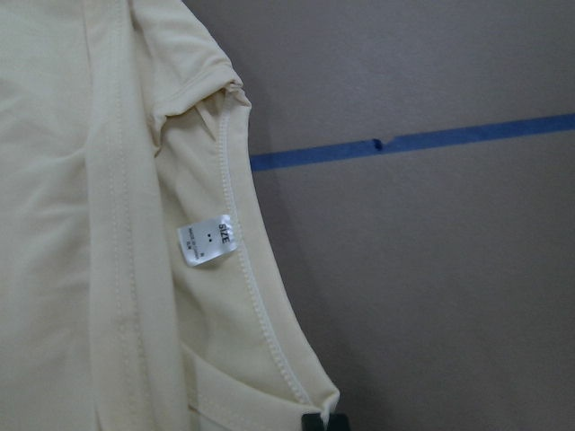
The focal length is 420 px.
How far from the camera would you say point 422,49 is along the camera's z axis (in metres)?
0.253

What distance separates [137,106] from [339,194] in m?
0.117

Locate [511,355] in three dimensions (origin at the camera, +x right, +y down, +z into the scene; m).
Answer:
(0.100, 0.063, 0.186)

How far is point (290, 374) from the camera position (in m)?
0.169

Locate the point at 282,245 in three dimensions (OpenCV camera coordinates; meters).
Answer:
(-0.003, 0.016, 0.207)

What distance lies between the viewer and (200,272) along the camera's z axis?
0.198 m

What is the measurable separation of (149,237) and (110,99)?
0.279 feet

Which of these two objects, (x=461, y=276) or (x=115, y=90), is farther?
(x=115, y=90)

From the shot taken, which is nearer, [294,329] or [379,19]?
[294,329]

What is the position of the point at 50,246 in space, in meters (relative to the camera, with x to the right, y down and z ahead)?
(-0.121, 0.017, 0.212)

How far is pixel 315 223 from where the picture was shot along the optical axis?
21.2 centimetres

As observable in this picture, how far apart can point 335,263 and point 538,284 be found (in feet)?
0.316

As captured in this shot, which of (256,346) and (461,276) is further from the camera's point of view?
(461,276)

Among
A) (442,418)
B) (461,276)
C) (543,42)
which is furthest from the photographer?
(543,42)

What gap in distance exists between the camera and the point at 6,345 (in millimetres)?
196

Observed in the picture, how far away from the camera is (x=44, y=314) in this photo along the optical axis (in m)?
0.202

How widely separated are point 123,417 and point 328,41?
0.229 meters

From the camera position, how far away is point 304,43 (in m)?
0.259

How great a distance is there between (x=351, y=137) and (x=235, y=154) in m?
0.066

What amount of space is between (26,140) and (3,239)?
0.056 m

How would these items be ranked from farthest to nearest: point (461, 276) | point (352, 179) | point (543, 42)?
point (543, 42)
point (352, 179)
point (461, 276)

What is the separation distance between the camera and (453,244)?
206 millimetres

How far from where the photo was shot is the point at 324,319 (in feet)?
0.632
